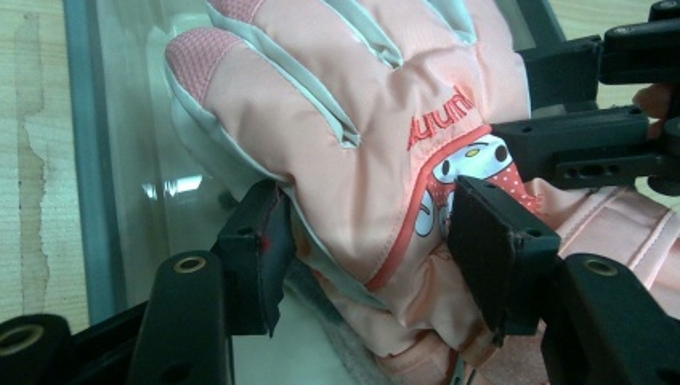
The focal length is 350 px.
> Which is the more distant of the spot at 497,121 and the spot at 61,34?
the spot at 61,34
> I need to know which of the spot at 642,45 and the spot at 451,344 is farther from the camera.
the spot at 642,45
> What's the straight distance from the spot at 451,344 over to the spot at 619,223? Roughly is fine.
~6 cm
> Compute the depth of the spot at 619,223 in camera coordinates. Roughly is fine.
~10 cm
